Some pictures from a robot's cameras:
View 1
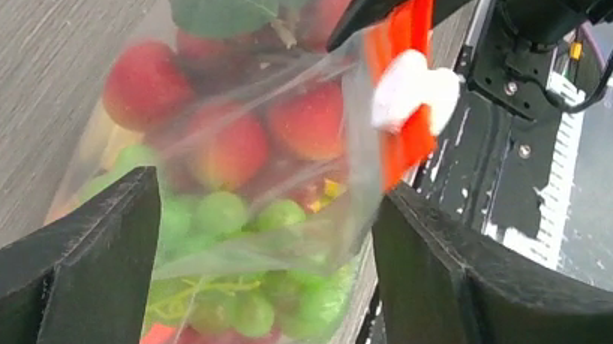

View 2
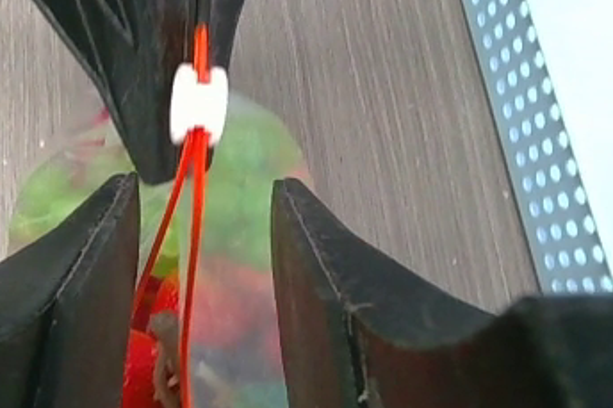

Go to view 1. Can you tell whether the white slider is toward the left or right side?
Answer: Right
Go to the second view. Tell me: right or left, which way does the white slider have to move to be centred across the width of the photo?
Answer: Right
